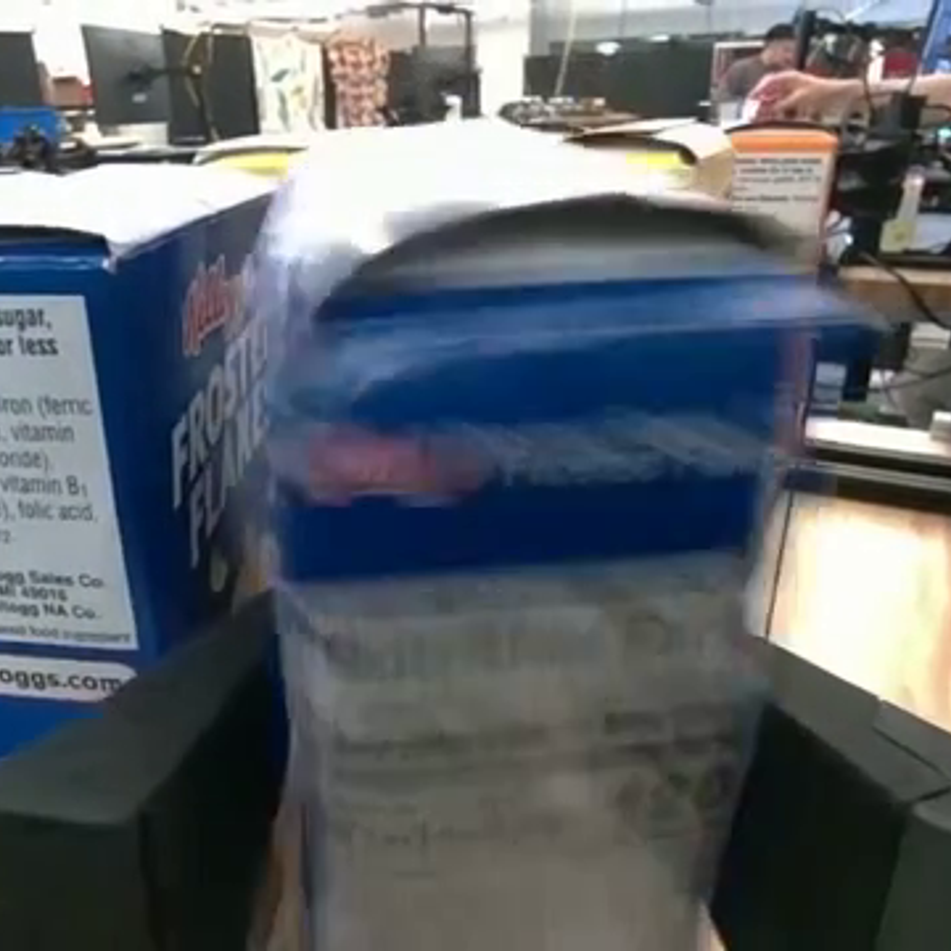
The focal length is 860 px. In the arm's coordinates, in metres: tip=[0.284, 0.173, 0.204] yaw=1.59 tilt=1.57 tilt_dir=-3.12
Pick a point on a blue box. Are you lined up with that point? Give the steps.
Blue box: pixel (14, 352)
Spot straight below the gripper: (478, 631)
Gap right in the image: about -0.047 m
Gap up in the image: about -0.009 m (measured in the arm's xy plane; from this camera angle, the point appears above the landing spot)
Image right, in the arm's axes = (cos(yaw), sin(yaw)) = (cos(1.59), sin(1.59)) = (-0.019, 1.000)
Image up, in the arm's axes = (-sin(yaw), cos(yaw)) = (-1.000, -0.019)
Move = gap right * image right + gap up * image up = -0.047 * (-0.019, 1.000) + (-0.009) * (-1.000, -0.019) = (0.010, -0.047) m
New position = tip + move = (0.284, 0.173) + (0.010, -0.047) = (0.294, 0.126) m
Distance to move = sqrt(0.010^2 + (-0.047)^2) = 0.048 m
Lined up (within 0.02 m)? 0.048 >= 0.02, so no
